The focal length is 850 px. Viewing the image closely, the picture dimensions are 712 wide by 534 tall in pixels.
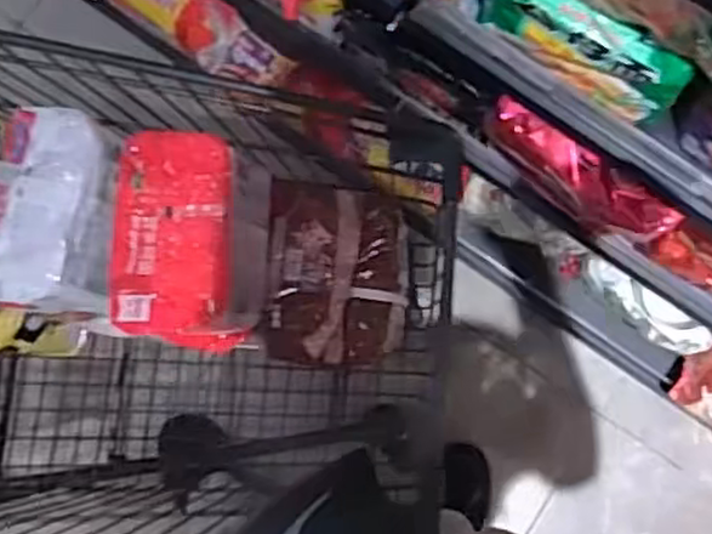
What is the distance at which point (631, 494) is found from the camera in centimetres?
136.9

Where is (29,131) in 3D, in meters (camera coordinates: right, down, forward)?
(-0.297, -0.125, 0.825)

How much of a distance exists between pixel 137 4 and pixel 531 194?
0.64 m

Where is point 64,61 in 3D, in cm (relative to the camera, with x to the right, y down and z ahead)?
(-23.0, -16.4, 71.0)

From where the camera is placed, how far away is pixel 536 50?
0.65 metres

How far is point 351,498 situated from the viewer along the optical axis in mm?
425

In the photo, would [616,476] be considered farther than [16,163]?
Yes

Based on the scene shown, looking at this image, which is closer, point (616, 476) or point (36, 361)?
point (36, 361)

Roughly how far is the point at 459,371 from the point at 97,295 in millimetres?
732

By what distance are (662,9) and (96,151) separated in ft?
1.70

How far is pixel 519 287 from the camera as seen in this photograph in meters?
1.39

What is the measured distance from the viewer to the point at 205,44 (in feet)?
3.87

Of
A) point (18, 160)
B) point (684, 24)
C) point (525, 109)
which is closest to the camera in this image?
point (684, 24)

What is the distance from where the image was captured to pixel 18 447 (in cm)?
104.5

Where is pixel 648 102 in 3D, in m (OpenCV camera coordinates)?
(0.233, -0.131, 0.657)

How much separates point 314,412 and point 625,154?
494 mm

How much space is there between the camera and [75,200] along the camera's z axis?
2.653ft

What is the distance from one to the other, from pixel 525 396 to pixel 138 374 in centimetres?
66.6

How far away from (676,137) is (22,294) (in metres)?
0.60

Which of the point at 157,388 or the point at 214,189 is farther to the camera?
the point at 157,388

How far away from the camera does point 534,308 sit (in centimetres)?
140.3

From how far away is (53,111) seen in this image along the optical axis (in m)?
0.81

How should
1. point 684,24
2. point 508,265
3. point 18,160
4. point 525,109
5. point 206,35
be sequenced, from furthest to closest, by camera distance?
point 508,265 → point 206,35 → point 18,160 → point 525,109 → point 684,24
